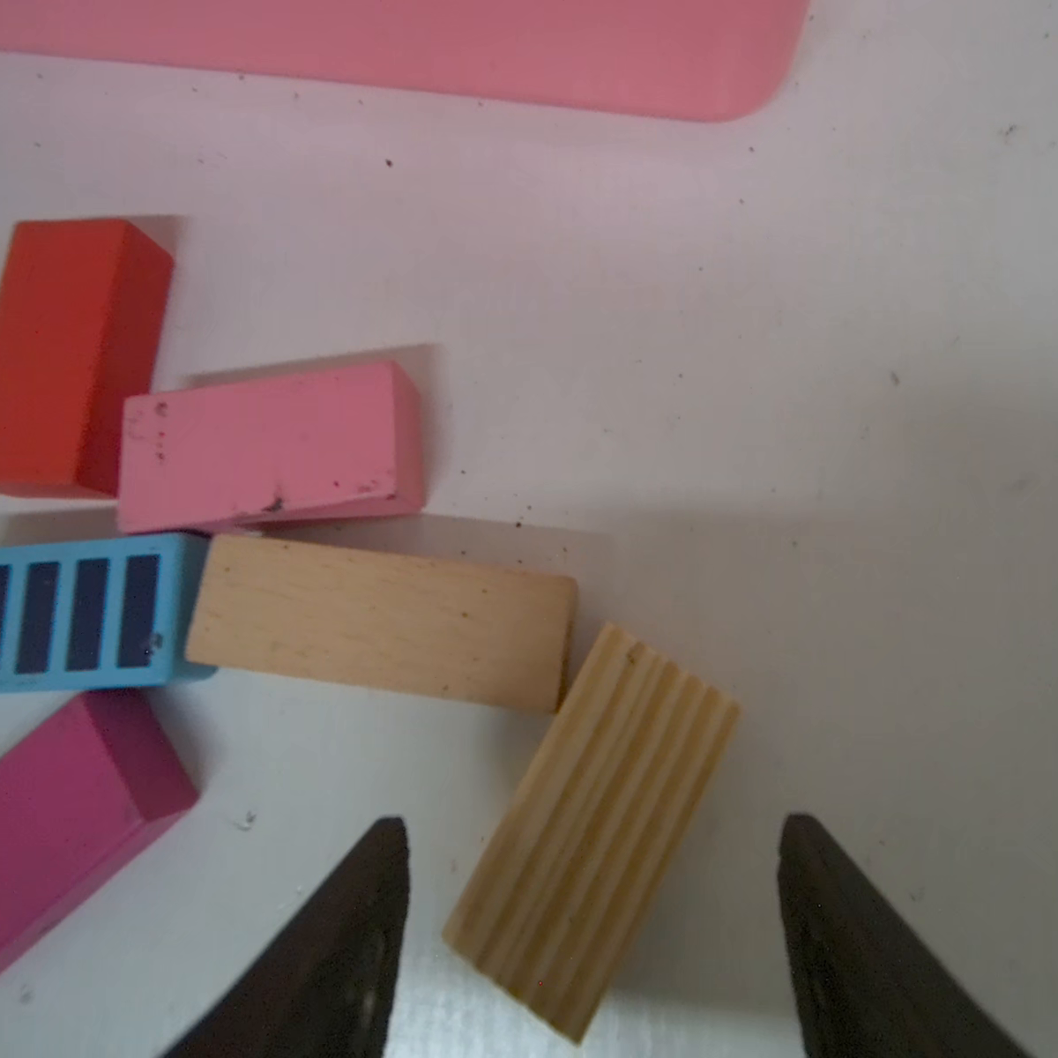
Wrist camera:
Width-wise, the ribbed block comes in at 3 cm.
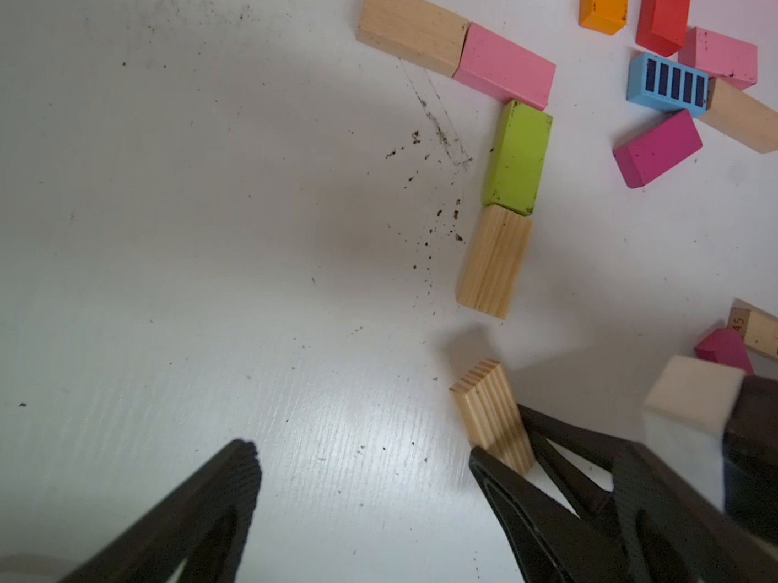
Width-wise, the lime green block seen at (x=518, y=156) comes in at 3 cm.
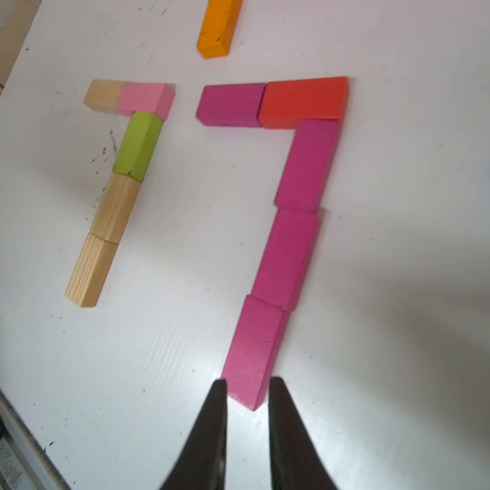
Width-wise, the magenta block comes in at 3 cm.
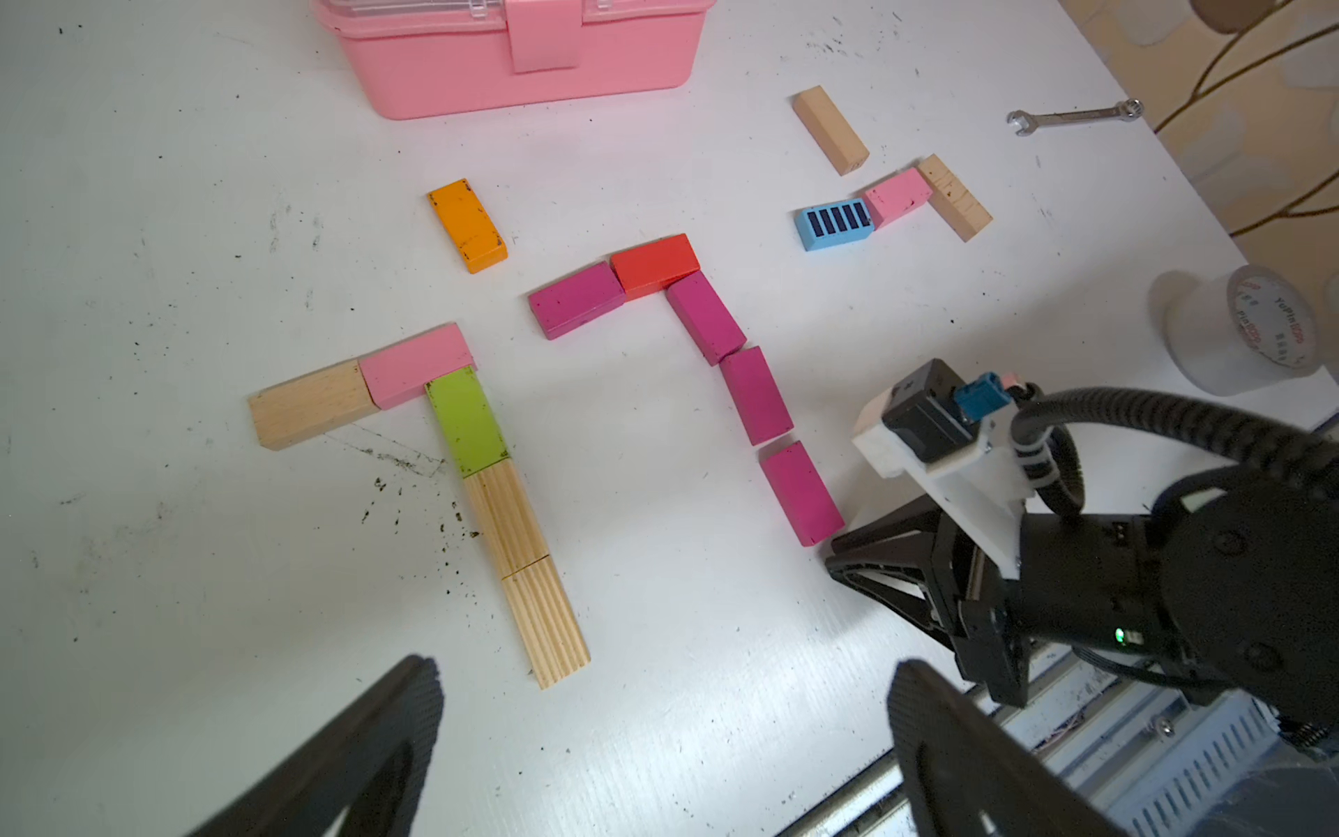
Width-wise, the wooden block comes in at 3 cm.
